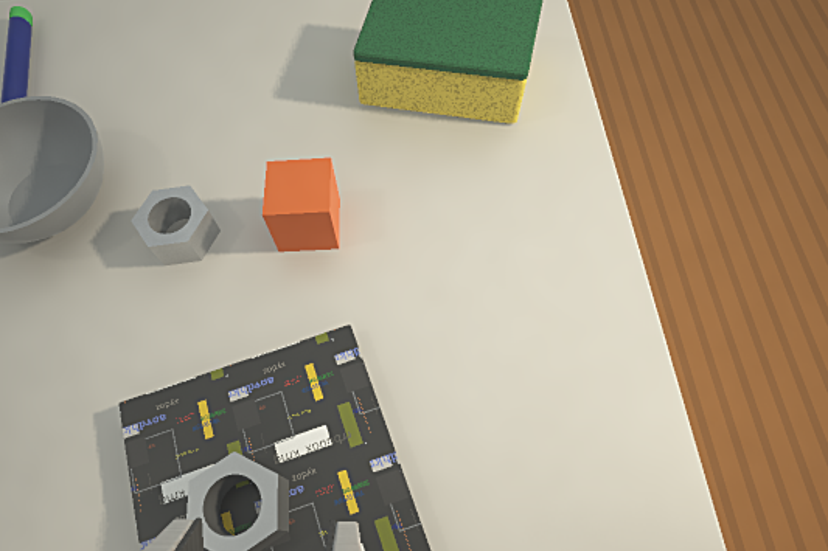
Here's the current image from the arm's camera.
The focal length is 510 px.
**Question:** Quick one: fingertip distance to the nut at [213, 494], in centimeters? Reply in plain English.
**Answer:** The nut at [213, 494] sits 13 centimeters from the gripper's fingertips.

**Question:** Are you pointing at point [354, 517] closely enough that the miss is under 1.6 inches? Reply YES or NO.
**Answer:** NO.

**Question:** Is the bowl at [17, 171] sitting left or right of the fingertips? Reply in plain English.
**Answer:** To center on the bowl at [17, 171], the arm must translate left.

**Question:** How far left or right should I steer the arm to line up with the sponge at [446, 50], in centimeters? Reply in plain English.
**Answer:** The TCP must translate sideways to align with the sponge at [446, 50], by 6 centimeters right.

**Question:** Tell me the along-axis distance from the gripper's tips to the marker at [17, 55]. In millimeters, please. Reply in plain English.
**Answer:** The fingertips would come level with the marker at [17, 55] after a forward move of 293 millimeters.

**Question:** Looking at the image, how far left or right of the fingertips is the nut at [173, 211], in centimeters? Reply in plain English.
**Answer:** The off-center distance of the nut at [173, 211] from the gripper centerline is 10 centimeters left.

